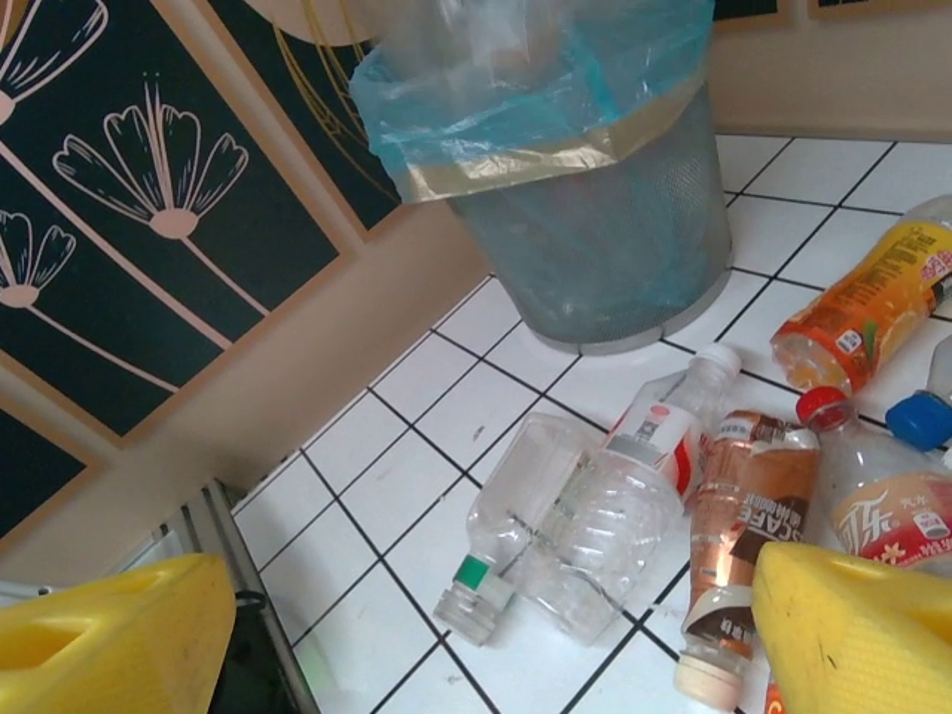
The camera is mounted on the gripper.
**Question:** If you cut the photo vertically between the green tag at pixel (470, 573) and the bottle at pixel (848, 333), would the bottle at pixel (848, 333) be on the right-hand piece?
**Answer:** Yes.

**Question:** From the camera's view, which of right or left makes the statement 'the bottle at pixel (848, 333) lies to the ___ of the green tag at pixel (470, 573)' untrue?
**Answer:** Left.

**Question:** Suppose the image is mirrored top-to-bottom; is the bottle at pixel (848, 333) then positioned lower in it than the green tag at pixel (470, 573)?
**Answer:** Yes.

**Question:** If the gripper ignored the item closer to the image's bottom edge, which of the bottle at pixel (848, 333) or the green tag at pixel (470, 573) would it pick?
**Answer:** The bottle.

